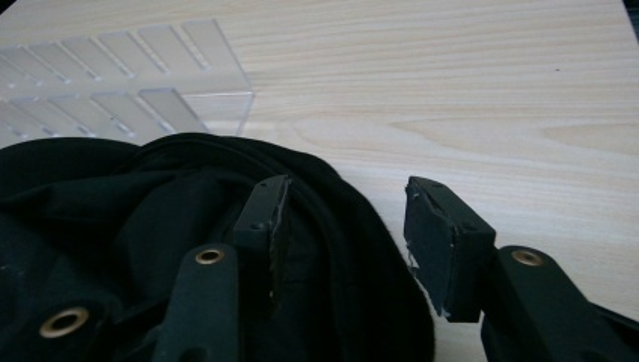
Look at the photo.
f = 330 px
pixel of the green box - green box not visible
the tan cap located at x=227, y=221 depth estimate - not in this picture
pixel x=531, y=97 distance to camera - 20.6 centimetres
